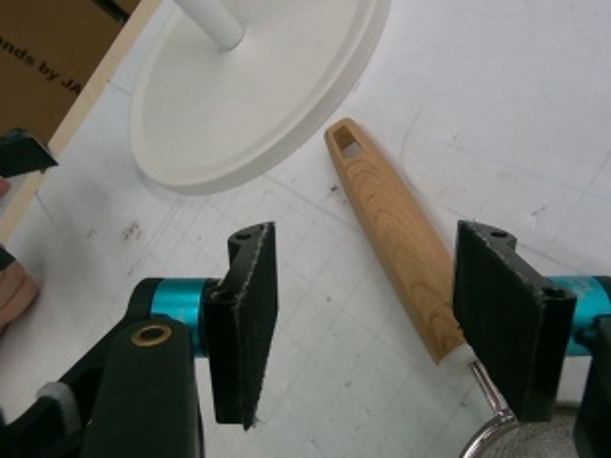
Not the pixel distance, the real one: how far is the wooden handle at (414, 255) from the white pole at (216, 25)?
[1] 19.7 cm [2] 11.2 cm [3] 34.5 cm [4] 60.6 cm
1
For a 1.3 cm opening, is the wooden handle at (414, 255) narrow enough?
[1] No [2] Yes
1
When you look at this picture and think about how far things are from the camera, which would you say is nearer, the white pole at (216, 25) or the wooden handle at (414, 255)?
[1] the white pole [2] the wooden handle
2
